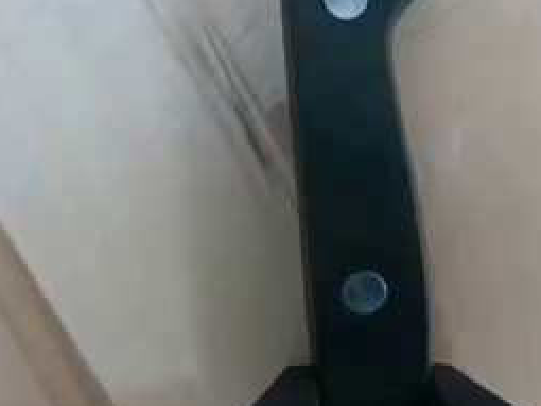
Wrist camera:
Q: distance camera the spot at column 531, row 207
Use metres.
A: 0.104
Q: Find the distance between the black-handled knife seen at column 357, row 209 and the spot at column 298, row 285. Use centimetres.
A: 2.0
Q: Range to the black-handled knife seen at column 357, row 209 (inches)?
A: 3.7
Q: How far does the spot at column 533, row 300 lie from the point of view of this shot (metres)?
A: 0.106
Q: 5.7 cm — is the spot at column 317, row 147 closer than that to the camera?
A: No
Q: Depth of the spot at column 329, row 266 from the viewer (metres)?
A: 0.094
